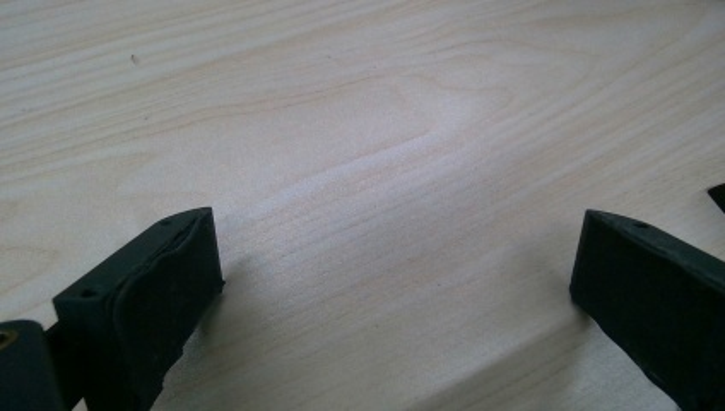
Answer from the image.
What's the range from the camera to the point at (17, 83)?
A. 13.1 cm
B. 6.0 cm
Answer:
A. 13.1 cm
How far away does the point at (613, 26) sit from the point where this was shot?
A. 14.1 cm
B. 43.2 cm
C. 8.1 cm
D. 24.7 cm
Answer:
A. 14.1 cm
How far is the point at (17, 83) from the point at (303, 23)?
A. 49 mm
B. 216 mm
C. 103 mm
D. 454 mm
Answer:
C. 103 mm
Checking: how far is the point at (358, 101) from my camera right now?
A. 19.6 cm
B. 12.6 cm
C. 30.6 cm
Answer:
B. 12.6 cm
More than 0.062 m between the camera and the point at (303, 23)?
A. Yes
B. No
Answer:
A. Yes
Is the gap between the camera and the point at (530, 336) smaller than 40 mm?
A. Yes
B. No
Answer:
B. No
